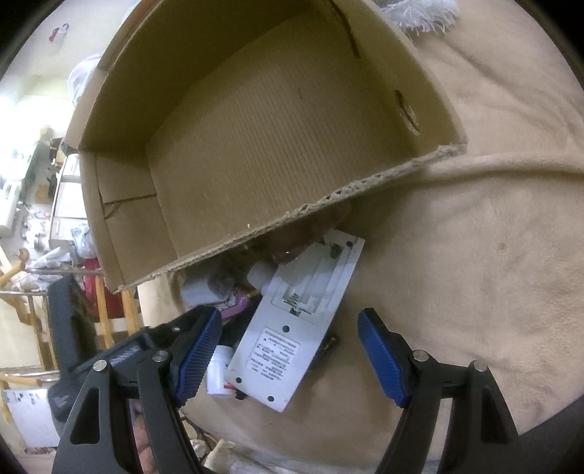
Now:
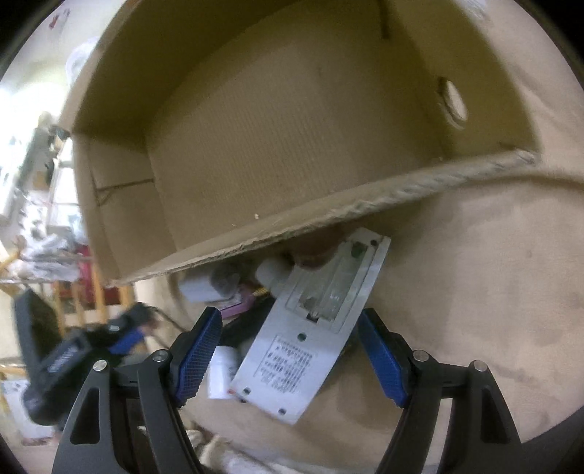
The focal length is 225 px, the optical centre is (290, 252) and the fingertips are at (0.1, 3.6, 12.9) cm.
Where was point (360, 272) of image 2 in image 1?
[336, 270]
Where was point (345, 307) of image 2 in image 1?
[324, 301]
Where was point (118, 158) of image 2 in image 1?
[123, 174]
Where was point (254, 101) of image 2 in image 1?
[243, 122]
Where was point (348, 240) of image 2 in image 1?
[326, 242]
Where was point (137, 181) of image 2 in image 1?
[141, 196]
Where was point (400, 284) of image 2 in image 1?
[377, 281]
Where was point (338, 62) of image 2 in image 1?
[316, 84]
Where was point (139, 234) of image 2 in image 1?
[143, 245]
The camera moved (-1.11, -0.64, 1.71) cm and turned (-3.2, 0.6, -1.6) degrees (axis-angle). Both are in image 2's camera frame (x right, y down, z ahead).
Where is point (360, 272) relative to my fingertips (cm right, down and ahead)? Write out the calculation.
Same point in image 1: (336, 270)
Lens distortion: small
Without the rotation = (336, 270) rotated by (3.2, -0.6, 1.6) degrees = (333, 259)
Shift in x = 333 - 360 = -27 px
Pixels from centre = 333 - 290 = 43 px
Depth = (focal length * move right - pixels from centre * move ahead) / shift = (225 * (-1.11) - 43 * 1.71) / (-27) = (-249.75 - 73.53) / (-27) = -323.28 / (-27) = 12.0 cm
Right of the camera ≈ 3.9 cm
Down from the camera ≈ 1.1 cm
From the fingertips = (right, down, depth) - fingertips = (3.9, 1.1, 12.0) - (0.1, 3.6, 12.9) = (3.8, -2.5, -0.9) cm
Between the fingers? no
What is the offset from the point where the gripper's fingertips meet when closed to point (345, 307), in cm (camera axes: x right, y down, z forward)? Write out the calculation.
Same point in image 1: (324, 301)
Lens distortion: small
Without the rotation = (324, 301) rotated by (3.2, -0.6, 1.6) degrees = (320, 289)
Shift in x = 320 - 345 = -25 px
Pixels from centre = 320 - 290 = 30 px
Depth = (focal length * move right - pixels from centre * move ahead) / shift = (225 * (-1.11) - 30 * 1.71) / (-25) = (-249.75 - 51.3) / (-25) = -301.05 / (-25) = 12.0 cm
Right of the camera ≈ 3.1 cm
Down from the camera ≈ 3.1 cm
From the fingertips = (right, down, depth) - fingertips = (3.1, 3.1, 12.0) - (0.1, 3.6, 12.9) = (3.0, -0.5, -0.9) cm
Between the fingers? maybe
